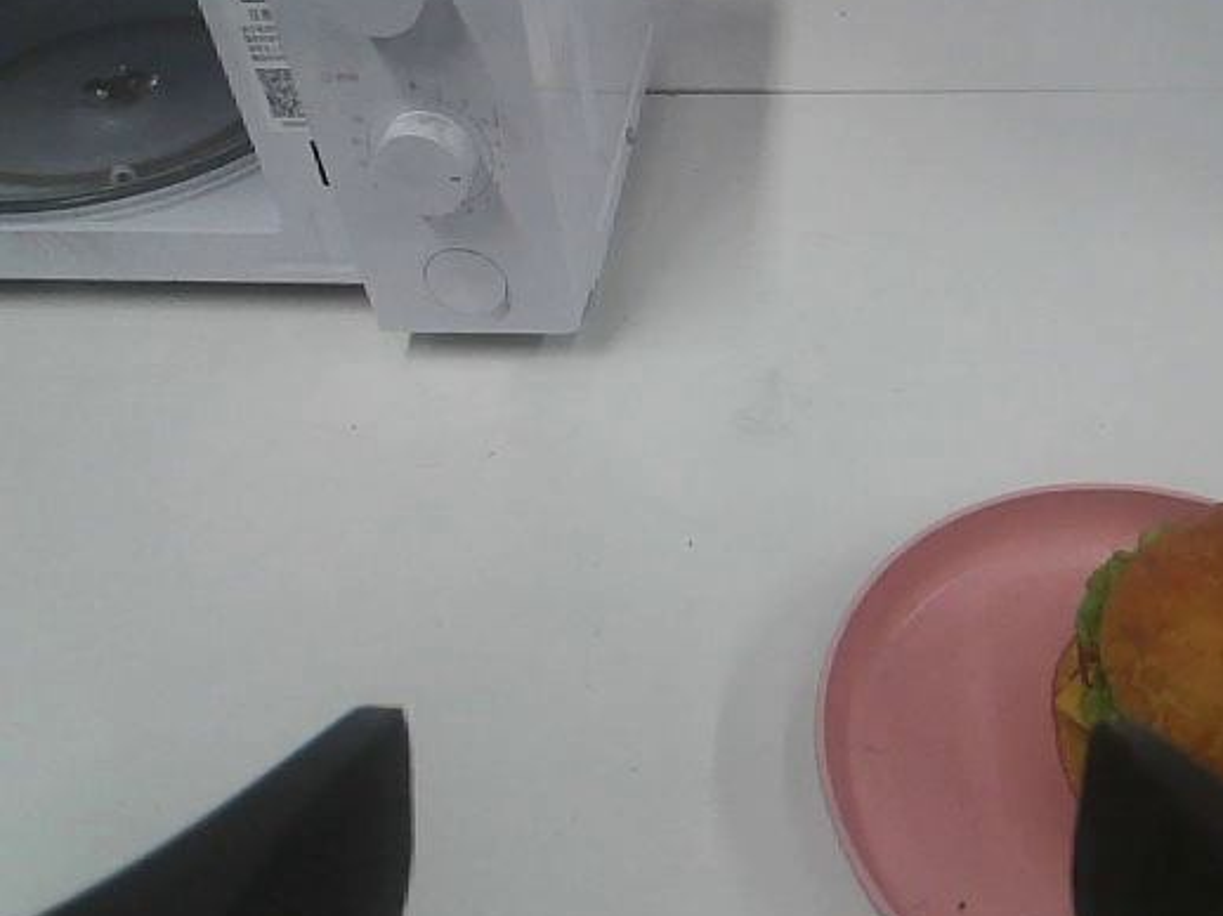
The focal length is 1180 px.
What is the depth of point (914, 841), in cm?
37.3
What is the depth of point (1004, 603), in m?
0.432
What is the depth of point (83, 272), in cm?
54.8
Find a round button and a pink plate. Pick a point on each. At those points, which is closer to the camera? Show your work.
Round button: pixel (463, 279), depth: about 50.1 cm
Pink plate: pixel (952, 806), depth: about 38.0 cm
Compare the depths: 38.0 < 50.1
Closer: pink plate
